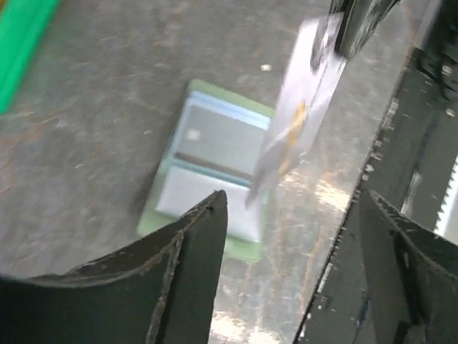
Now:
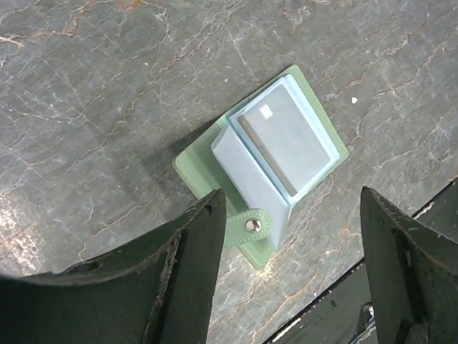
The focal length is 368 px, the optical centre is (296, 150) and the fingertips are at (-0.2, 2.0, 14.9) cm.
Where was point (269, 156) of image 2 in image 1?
[216, 165]
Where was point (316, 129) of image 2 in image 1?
[243, 117]
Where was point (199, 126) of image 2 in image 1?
[151, 180]
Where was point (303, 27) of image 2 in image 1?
[181, 41]
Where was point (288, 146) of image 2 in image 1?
[227, 148]
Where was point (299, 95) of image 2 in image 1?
[212, 100]
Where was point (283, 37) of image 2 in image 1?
[169, 63]
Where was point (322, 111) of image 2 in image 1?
[241, 98]
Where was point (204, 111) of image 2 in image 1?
[147, 166]
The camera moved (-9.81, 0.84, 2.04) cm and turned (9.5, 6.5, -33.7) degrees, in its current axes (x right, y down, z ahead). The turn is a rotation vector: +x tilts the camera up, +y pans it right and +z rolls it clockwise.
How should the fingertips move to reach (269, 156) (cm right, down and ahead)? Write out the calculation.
Same point in image 1: (216, 165)
Lens distortion: small
Corrected for the turn = (216, 165) rotated by (-9.5, -6.5, 33.7) degrees = (160, 163)
Parallax in x = 160 - 269 = -109 px
Pixels from centre = 160 - 296 = -136 px
Depth = (focal length × move right - pixels from centre × move ahead) / parallax = (368 × (-9.81) - (-136) × 2.04) / (-109) = (-3610.08 - (-277.44)) / (-109) = -3332.64 / (-109) = 30.6 cm
Right of the camera = (x - centre x) × depth / focal length = (269 - 296) × 30.6 / 368 = -2.2 cm
Down from the camera = (y - centre y) × depth / focal length = (156 - 150) × 30.6 / 368 = 0.5 cm
Offset = (right, down, depth) - fingertips = (-2.2, 0.5, 30.6) - (-0.2, 2.0, 14.9) = (-2.0, -1.5, 15.7) cm
Would the fingertips close on that exact spot? no
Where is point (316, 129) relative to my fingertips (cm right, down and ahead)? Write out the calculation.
Same point in image 1: (243, 117)
Lens distortion: small
Corrected for the turn = (243, 117) rotated by (-9.5, -6.5, 33.7) degrees = (213, 138)
Parallax in x = 213 - 316 = -103 px
Pixels from centre = 213 - 296 = -83 px
Depth = (focal length × move right - pixels from centre × move ahead) / parallax = (368 × (-9.81) - (-83) × 2.04) / (-103) = (-3610.08 - (-169.32)) / (-103) = -3440.76 / (-103) = 33.4 cm
Right of the camera ≈ 1.7 cm
Down from the camera ≈ -1.8 cm
Offset = (right, down, depth) - fingertips = (1.7, -1.8, 33.4) - (-0.2, 2.0, 14.9) = (1.9, -3.8, 18.5) cm
Would the fingertips close on that exact spot? no
